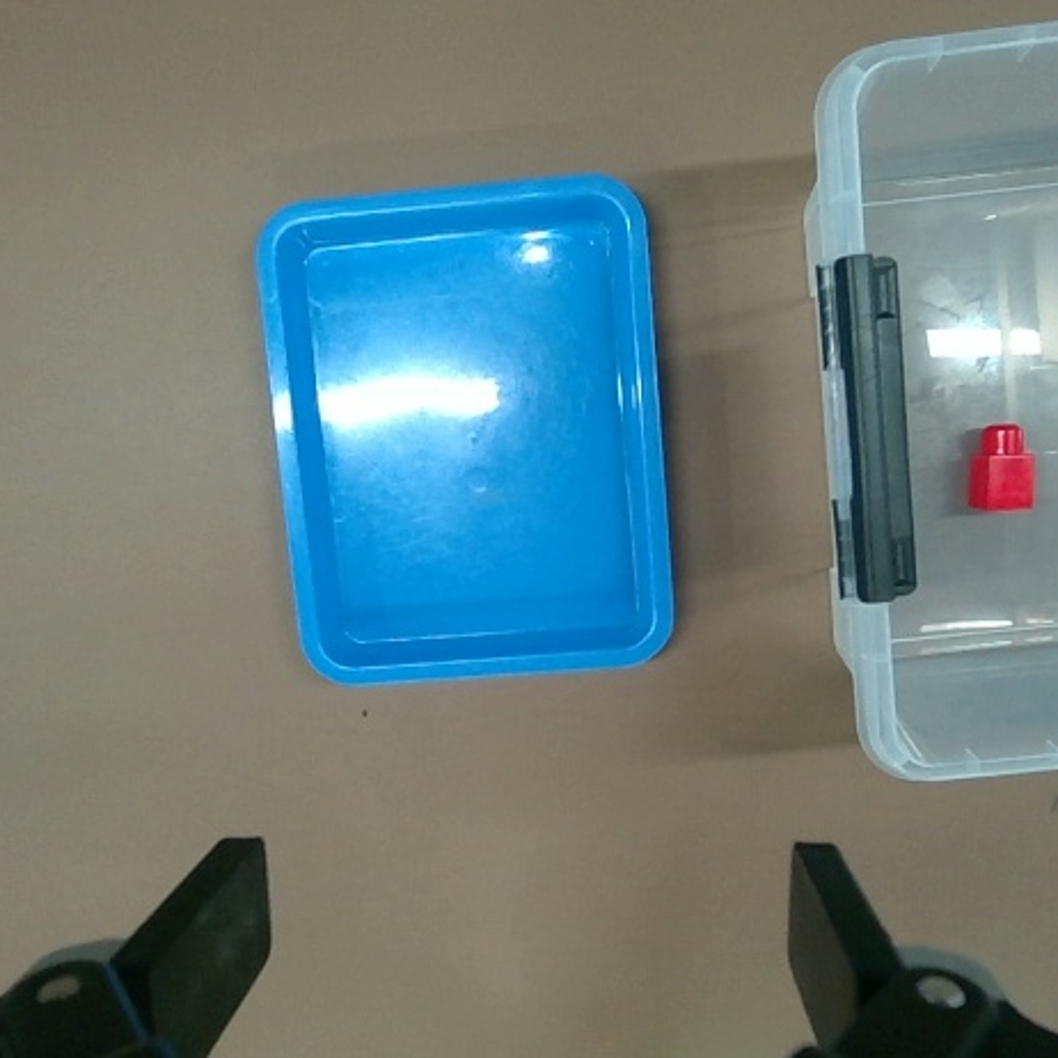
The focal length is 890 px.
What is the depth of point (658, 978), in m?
0.681
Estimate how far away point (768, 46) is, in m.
0.598
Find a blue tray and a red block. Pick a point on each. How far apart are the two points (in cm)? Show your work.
Blue tray: pixel (468, 468), depth ≈ 63.7 cm
Red block: pixel (999, 468), depth ≈ 59.1 cm
Difference across the image ≈ 36.1 cm
Depth difference = 63.7 - 59.1 = 4.6 cm
Distance = sqrt(difference across the image^2 + depth difference^2) = sqrt(36.1^2 + 4.6^2) = 36.4 cm
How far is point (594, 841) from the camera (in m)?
0.669
